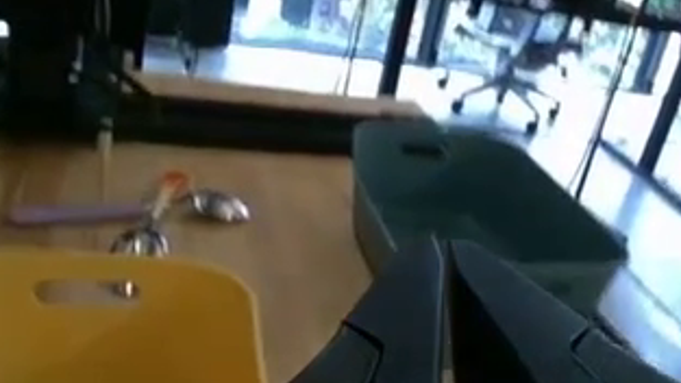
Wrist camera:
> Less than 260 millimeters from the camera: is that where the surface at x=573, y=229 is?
no
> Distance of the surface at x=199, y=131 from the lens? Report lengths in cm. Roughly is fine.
65 centimeters
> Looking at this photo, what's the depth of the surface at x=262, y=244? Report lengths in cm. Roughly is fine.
52 centimeters
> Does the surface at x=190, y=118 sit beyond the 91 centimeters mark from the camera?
no
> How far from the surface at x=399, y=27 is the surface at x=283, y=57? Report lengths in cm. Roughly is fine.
100 centimeters
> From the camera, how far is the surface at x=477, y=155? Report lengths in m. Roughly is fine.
0.58 meters
